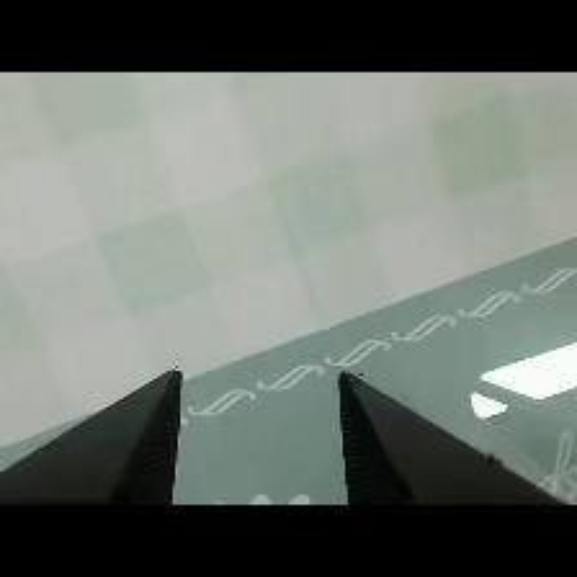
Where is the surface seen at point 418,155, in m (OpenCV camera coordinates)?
(0.067, -0.064, 0.277)

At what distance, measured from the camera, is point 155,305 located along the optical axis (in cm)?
27.3

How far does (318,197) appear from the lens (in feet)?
0.898

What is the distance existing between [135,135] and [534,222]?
18.8 cm

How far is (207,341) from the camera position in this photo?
28.2 centimetres

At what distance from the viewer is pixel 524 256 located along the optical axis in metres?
0.297

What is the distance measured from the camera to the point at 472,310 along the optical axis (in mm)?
299

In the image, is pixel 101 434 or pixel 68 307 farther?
pixel 68 307

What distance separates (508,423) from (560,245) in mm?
94

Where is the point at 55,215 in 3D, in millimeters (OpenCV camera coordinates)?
(-89, -35, 258)

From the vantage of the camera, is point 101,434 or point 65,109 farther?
point 65,109

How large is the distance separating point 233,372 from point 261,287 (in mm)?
42

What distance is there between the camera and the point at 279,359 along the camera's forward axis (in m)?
0.290

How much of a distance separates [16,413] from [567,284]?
10.55 inches

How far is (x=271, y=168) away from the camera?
0.268 metres

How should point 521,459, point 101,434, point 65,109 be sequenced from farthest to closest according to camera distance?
point 521,459
point 65,109
point 101,434

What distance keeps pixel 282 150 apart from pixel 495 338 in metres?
0.141

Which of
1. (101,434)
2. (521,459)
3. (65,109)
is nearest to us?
(101,434)

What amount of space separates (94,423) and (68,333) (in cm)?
19.2

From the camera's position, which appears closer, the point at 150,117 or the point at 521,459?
the point at 150,117

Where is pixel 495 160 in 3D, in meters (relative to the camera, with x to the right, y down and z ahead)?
(0.104, -0.063, 0.283)

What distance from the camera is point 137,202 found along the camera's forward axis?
0.262 meters

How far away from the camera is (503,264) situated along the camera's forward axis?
0.972 ft
